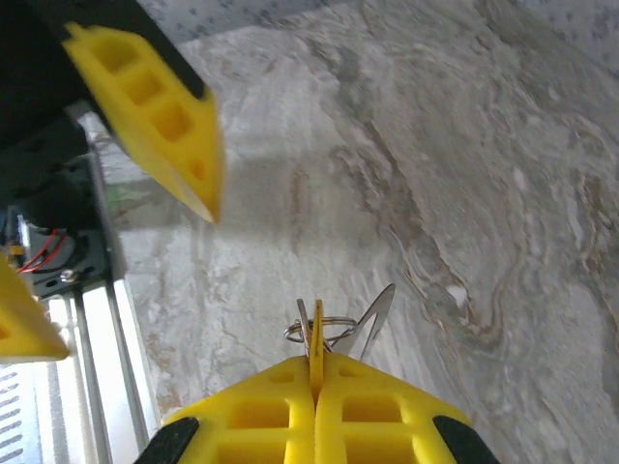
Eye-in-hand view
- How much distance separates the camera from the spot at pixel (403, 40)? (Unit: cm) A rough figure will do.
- 59 centimetres
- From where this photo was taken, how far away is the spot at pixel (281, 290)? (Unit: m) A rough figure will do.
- 0.37 metres
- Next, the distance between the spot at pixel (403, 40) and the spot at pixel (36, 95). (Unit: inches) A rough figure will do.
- 23 inches
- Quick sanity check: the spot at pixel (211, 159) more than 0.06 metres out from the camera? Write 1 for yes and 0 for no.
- 1
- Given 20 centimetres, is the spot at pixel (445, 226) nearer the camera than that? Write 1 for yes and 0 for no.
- 0
